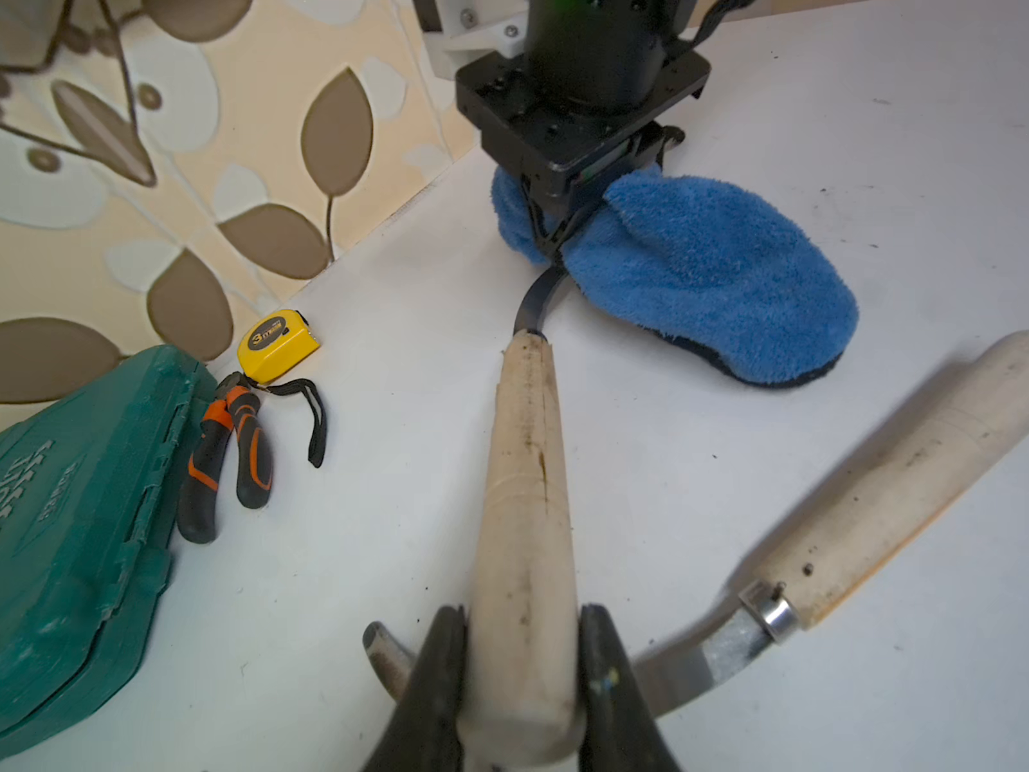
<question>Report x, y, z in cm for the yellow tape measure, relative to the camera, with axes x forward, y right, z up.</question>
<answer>[34.1, -19.3, 3.2]</answer>
